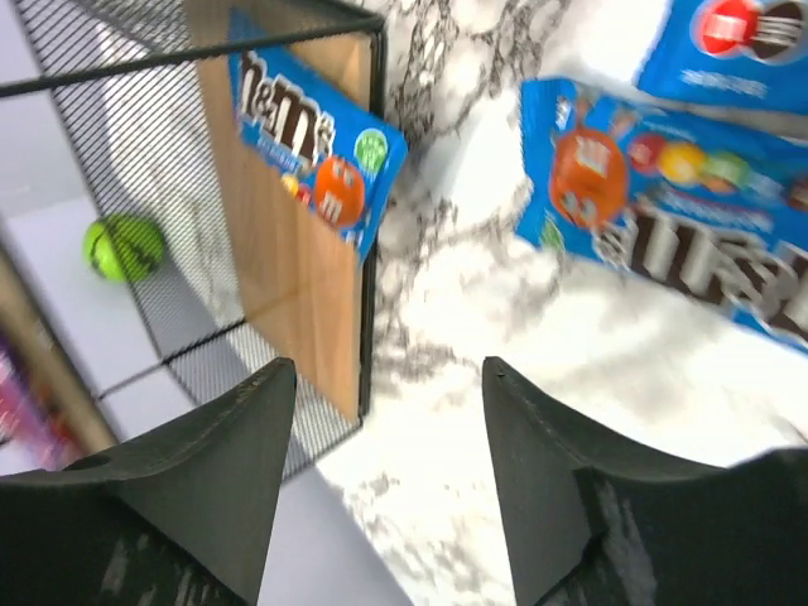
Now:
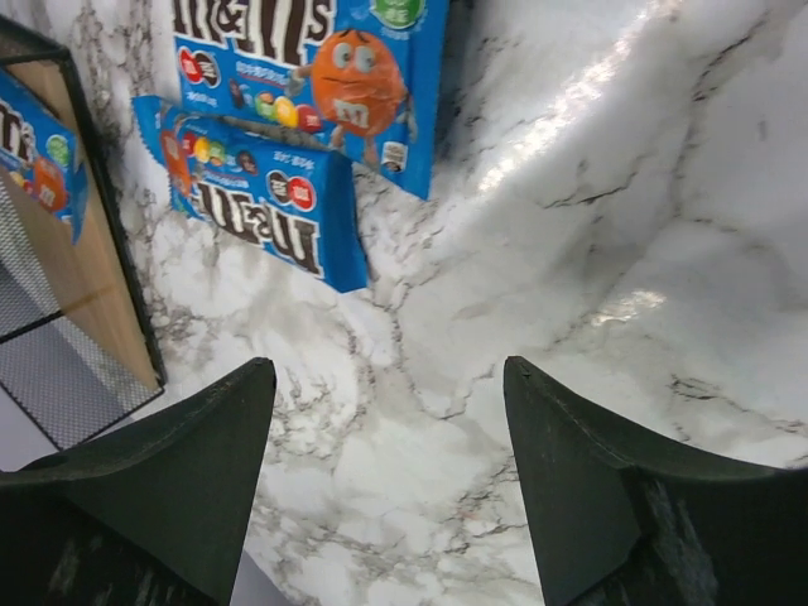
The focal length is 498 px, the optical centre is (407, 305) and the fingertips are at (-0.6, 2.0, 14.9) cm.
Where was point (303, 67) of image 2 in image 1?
out of view
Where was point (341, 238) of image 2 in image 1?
out of view
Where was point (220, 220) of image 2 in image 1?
[655, 266]
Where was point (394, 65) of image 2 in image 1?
out of view
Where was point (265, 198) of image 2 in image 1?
[798, 247]
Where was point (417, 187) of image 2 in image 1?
out of view
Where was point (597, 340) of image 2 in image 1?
out of view
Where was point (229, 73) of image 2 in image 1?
out of view
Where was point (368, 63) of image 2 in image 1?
out of view
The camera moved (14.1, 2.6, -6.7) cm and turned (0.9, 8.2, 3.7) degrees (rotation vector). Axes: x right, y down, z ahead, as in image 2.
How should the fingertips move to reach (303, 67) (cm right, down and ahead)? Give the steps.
Match in image 1: out of view, so can't triangulate
Estimated depth ≈ 15.6 cm
Right of the camera = (x - centre x) * depth / focal length = (303 - 407) * 15.6 / 498 = -3.3 cm
Down from the camera = (y - centre y) * depth / focal length = (67 - 305) * 15.6 / 498 = -7.5 cm
From the fingertips = (right, down, depth) - fingertips = (-3.3, -7.5, 15.6) - (-0.6, 2.0, 14.9) = (-2.7, -9.5, 0.7) cm
Between the fingers? no
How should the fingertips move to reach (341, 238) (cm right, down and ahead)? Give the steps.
Match in image 1: out of view, so can't triangulate
Estimated depth ≈ 20.2 cm
Right of the camera = (x - centre x) * depth / focal length = (341 - 407) * 20.2 / 498 = -2.7 cm
Down from the camera = (y - centre y) * depth / focal length = (238 - 305) * 20.2 / 498 = -2.7 cm
From the fingertips = (right, down, depth) - fingertips = (-2.7, -2.7, 20.2) - (-0.6, 2.0, 14.9) = (-2.1, -4.7, 5.3) cm
Between the fingers? no
